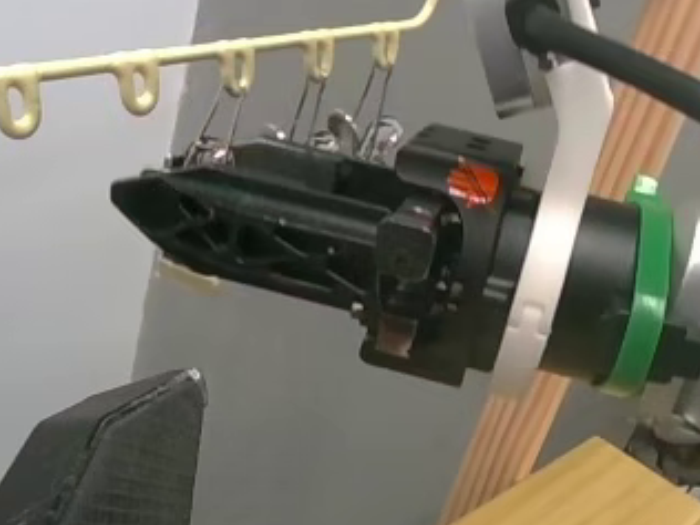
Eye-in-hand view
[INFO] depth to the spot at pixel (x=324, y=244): 20.2 cm
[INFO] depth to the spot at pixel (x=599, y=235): 20.9 cm
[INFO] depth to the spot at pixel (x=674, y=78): 17.4 cm
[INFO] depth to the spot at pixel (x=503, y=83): 20.1 cm
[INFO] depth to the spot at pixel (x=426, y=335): 21.3 cm
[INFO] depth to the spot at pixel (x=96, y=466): 7.9 cm
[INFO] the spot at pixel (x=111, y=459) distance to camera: 8.2 cm
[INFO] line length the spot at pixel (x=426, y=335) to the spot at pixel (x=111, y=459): 13.8 cm
